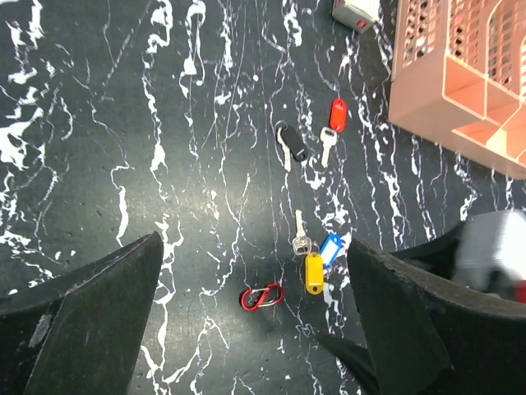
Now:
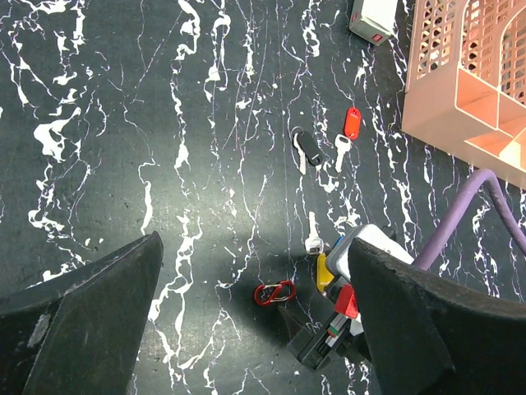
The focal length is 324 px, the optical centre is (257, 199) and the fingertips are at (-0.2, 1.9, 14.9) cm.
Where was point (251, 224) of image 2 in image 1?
[235, 226]
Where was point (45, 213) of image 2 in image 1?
[8, 227]
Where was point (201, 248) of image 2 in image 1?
[183, 255]
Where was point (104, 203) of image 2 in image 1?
[74, 212]
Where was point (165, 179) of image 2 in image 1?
[141, 183]
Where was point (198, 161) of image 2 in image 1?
[176, 162]
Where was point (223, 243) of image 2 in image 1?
[205, 248]
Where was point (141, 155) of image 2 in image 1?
[113, 159]
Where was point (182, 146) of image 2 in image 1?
[157, 146]
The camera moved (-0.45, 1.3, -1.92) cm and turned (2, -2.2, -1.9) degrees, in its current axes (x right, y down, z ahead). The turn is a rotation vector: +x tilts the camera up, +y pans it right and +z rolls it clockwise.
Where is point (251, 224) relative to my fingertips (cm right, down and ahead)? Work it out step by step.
In image 1: (235, 226)
Lens distortion: small
Corrected for the turn = (235, 226) rotated by (-2, 2.2, 1.9) degrees = (246, 237)
Parallax in y = 237 - 224 = 13 px
Pixels from centre = 237 - 199 = 38 px
Depth = (focal length * move down - pixels from centre * move ahead) / parallax = (324 * 1.3 - 38 * (-1.92)) / 13 = (421.2 - (-72.96)) / 13 = 494.16 / 13 = 38.0 cm
Right of the camera = (x - centre x) * depth / focal length = (251 - 257) * 38.0 / 324 = -0.7 cm
Down from the camera = (y - centre y) * depth / focal length = (224 - 199) * 38.0 / 324 = 2.9 cm
From the fingertips = (right, down, depth) - fingertips = (-0.7, 2.9, 38.0) - (-0.2, 1.9, 14.9) = (-0.5, 1.0, 23.1) cm
Between the fingers? no
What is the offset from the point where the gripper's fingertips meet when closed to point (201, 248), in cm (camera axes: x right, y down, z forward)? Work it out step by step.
In image 1: (183, 255)
Lens distortion: small
Corrected for the turn = (183, 255) rotated by (-2, 2.2, 1.9) degrees = (194, 264)
Parallax in y = 264 - 248 = 16 px
Pixels from centre = 264 - 199 = 65 px
Depth = (focal length * move down - pixels from centre * move ahead) / parallax = (324 * 1.3 - 65 * (-1.92)) / 16 = (421.2 - (-124.8)) / 16 = 546 / 16 = 34.1 cm
Right of the camera = (x - centre x) * depth / focal length = (201 - 257) * 34.1 / 324 = -5.9 cm
Down from the camera = (y - centre y) * depth / focal length = (248 - 199) * 34.1 / 324 = 5.2 cm
From the fingertips = (right, down, depth) - fingertips = (-5.9, 5.2, 34.1) - (-0.2, 1.9, 14.9) = (-5.7, 3.3, 19.2) cm
Between the fingers? no
